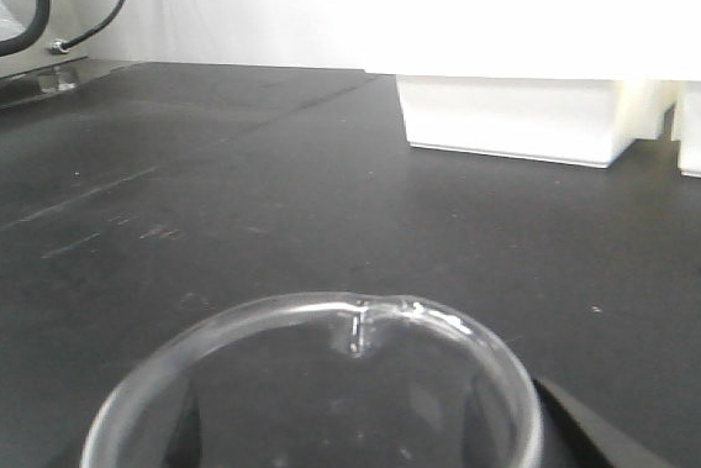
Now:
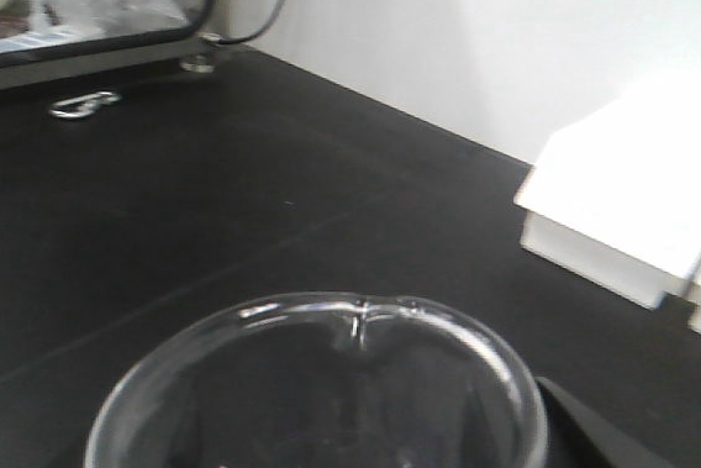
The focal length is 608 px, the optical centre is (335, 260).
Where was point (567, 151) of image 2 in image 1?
out of view
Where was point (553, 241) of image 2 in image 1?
[442, 115]
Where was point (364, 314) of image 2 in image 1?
moved
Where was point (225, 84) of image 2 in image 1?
[88, 91]
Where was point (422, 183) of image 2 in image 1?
[295, 117]
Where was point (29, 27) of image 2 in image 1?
out of view
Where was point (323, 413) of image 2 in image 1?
moved
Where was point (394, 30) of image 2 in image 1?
out of view
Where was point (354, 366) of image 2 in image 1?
moved
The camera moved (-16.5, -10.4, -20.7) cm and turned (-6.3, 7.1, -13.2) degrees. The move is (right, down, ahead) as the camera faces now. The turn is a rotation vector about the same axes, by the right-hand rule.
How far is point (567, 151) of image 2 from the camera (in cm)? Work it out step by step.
Same point in image 1: out of view, so can't triangulate
Depth by eye ~ 58.1 cm
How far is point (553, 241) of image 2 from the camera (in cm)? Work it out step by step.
Same point in image 1: (442, 115)
Lens distortion: small
Without the rotation = (442, 115) rotated by (6.3, -7.1, 13.2) degrees = (407, 66)
Shift in y = 66 - 241 = -175 px
Pixels from centre = 66 - 260 = -194 px
Depth = (focal length * move down - pixels from centre * move ahead) / shift = (608 * (-10.4) - (-194) * (-20.7)) / (-175) = (-6323.2 - 4015.8) / (-175) = -10339 / (-175) = 59.1 cm
